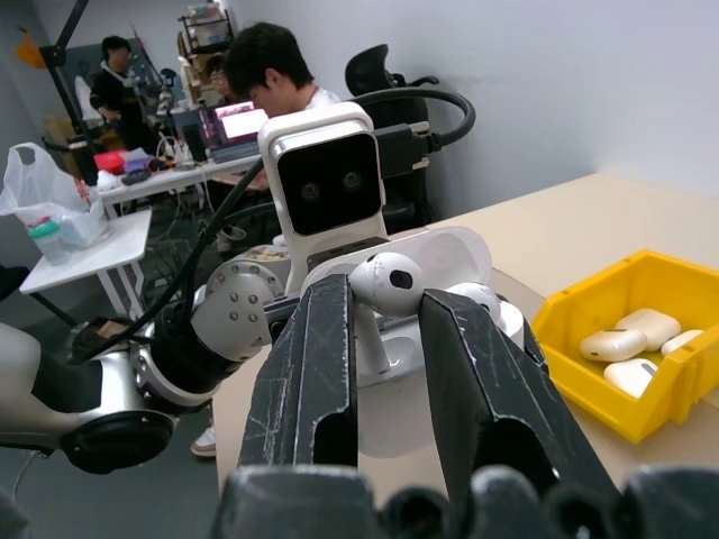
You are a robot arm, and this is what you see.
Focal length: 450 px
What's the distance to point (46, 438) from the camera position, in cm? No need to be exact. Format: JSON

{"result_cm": 27}

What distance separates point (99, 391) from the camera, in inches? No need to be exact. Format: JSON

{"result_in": 11}

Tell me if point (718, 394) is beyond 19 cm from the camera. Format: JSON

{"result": true}

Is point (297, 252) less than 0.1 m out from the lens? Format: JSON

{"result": false}

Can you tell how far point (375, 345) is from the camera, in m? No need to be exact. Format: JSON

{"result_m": 0.11}

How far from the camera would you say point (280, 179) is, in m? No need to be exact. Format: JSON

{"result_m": 0.17}

